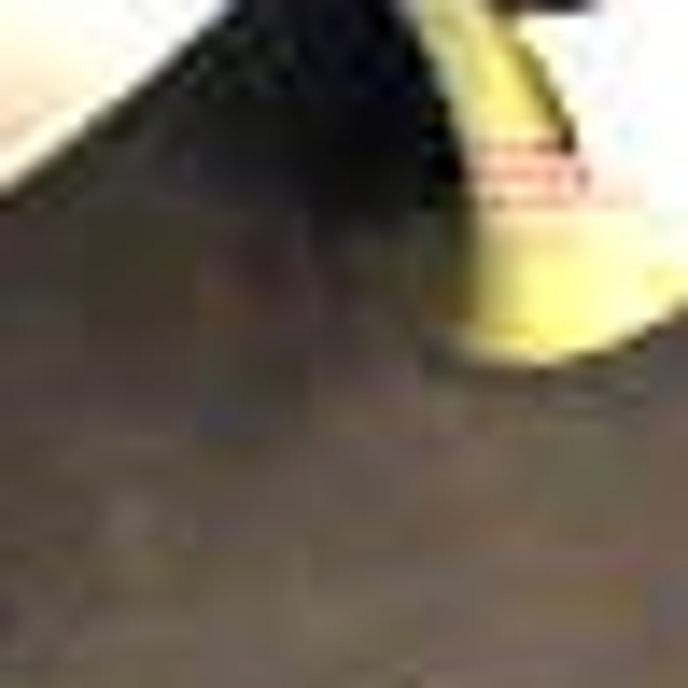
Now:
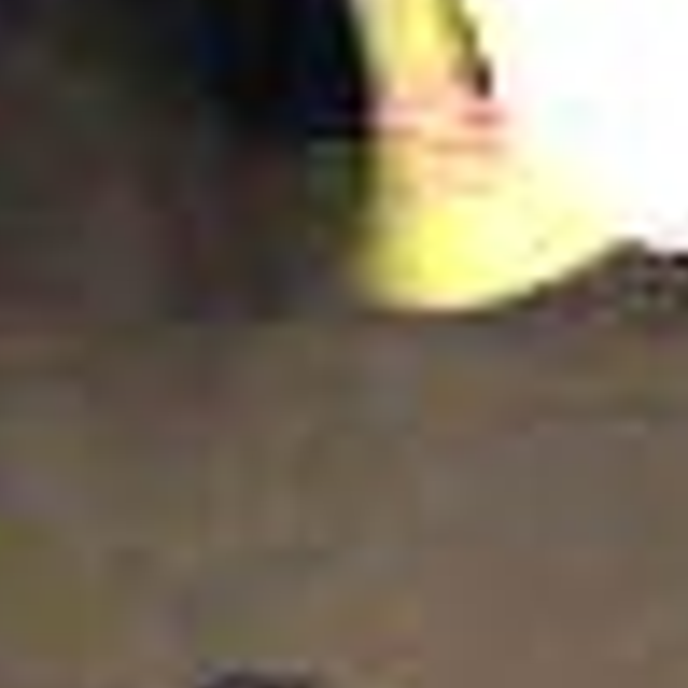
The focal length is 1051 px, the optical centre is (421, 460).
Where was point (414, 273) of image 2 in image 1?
[516, 332]
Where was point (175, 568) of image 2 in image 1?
[300, 639]
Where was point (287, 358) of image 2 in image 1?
[399, 424]
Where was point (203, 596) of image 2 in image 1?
[329, 666]
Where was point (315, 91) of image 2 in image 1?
[410, 164]
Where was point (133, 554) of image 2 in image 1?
[260, 628]
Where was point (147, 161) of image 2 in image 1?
[249, 251]
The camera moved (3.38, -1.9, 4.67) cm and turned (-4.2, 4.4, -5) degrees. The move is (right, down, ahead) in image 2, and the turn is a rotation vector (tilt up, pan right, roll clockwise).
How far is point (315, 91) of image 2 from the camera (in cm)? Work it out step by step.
Match in image 1: (410, 164)
Lens distortion: too large to triangulate
Depth ~ 108.0 cm
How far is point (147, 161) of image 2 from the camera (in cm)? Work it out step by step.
Match in image 1: (249, 251)
Lens distortion: too large to triangulate
Depth ~ 102.8 cm
